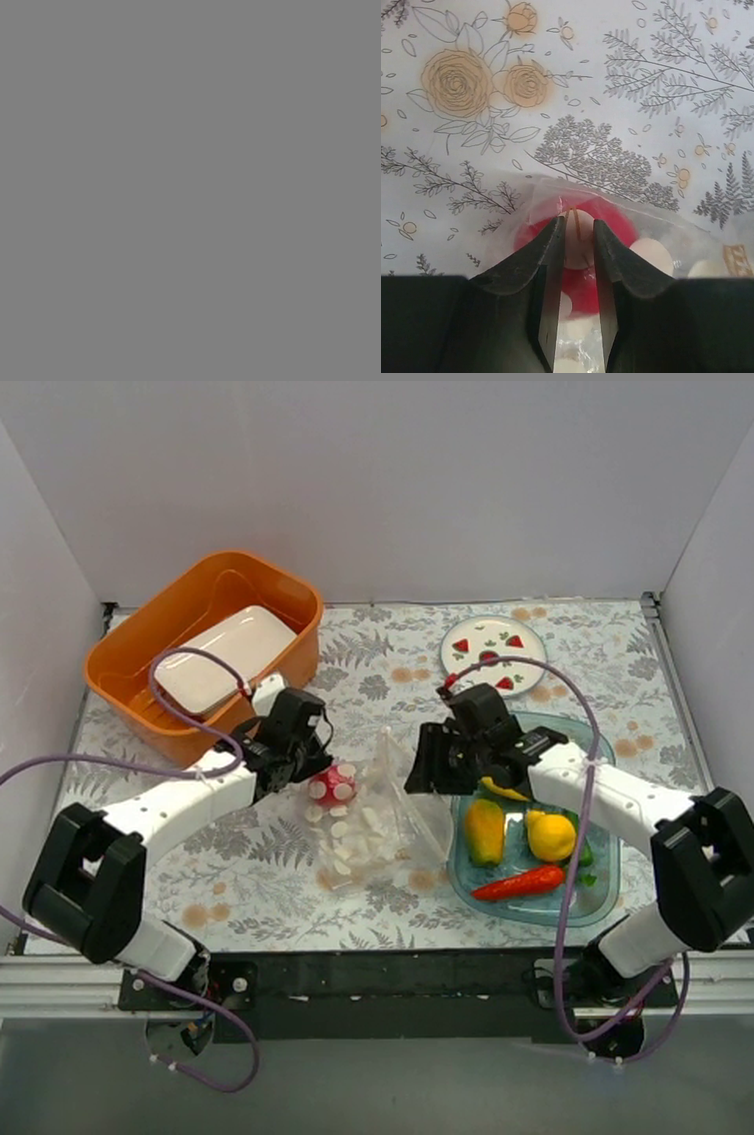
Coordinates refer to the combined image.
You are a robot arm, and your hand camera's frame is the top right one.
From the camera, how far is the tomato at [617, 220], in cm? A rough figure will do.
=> 17 centimeters
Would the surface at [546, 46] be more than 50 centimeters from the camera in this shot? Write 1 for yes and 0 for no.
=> 0
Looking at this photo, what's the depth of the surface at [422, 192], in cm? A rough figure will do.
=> 19 centimeters
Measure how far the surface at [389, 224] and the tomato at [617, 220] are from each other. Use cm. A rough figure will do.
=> 14 centimeters
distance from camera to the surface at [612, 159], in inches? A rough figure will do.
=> 9 inches
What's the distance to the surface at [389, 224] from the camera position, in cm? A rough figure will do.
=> 19 centimeters
